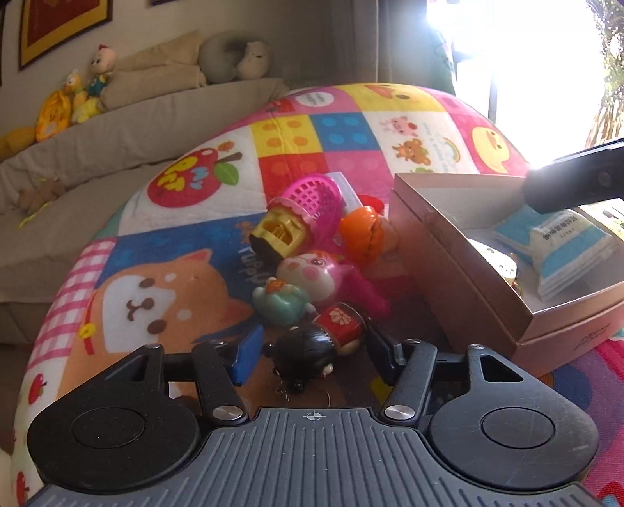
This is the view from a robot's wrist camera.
In the real scene, the spot at (479, 68) and the spot at (435, 45) are separated by 1.600 m, point to point.
In the depth comparison of the spot at (236, 207) and the spot at (229, 297), the closer one is the spot at (229, 297).
The camera is separated from the spot at (149, 46) by 0.927 m.
The distance of the spot at (149, 46) from the spot at (236, 207) is about 1.265 m.
The spot at (435, 45) has a depth from the camera of 1.144 m.
When the spot at (375, 150) and the spot at (479, 68) are compared by distance to the camera, the closer is the spot at (375, 150).
The spot at (375, 150) lies at a distance from the spot at (326, 96) of about 0.170 m.
The scene depth at the spot at (326, 96) is 0.507 m.
